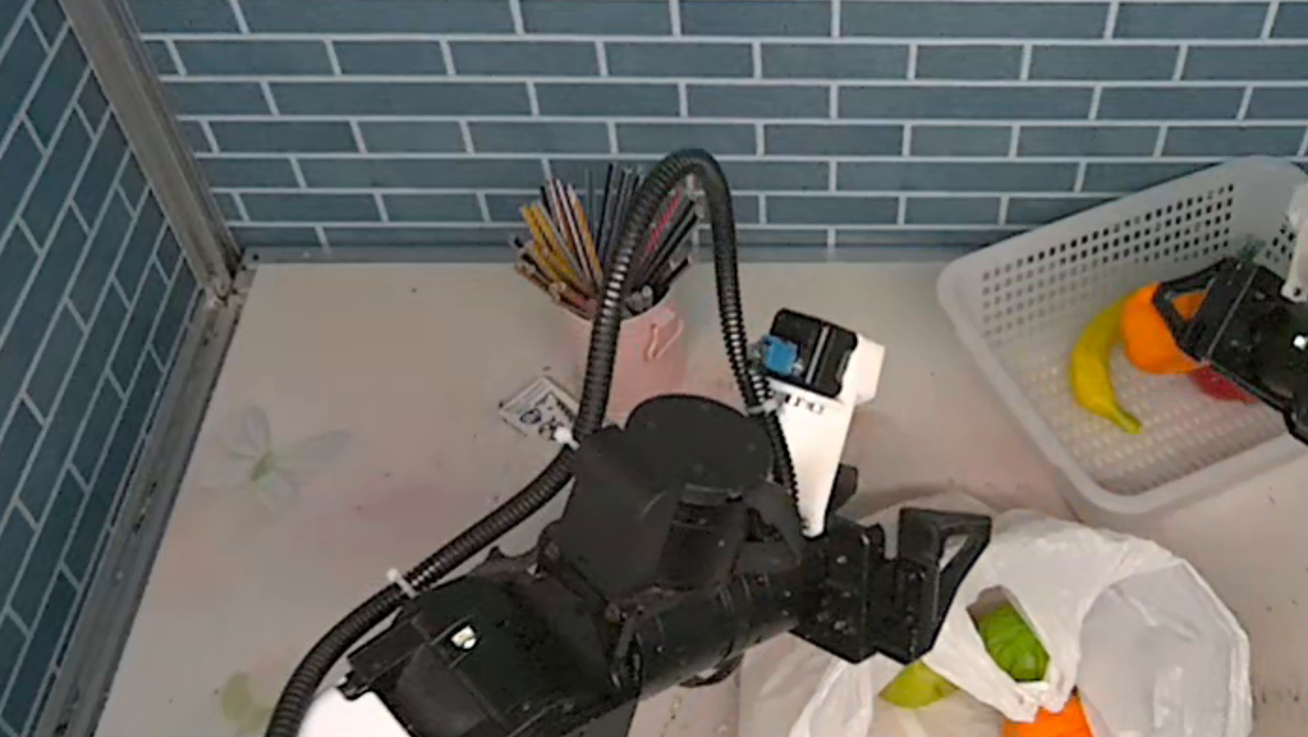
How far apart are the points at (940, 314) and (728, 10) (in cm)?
28.7
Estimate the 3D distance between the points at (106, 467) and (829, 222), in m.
0.630
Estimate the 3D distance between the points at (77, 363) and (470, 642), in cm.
71.0
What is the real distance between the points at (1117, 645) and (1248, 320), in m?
0.226
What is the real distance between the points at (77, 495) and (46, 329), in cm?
13.6
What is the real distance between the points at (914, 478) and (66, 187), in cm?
68.0
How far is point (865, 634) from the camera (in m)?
0.600
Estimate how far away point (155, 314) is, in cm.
118.4
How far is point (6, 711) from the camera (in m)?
0.958
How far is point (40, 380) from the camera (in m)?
0.998
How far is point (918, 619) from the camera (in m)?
0.601
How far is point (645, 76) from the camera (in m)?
1.124
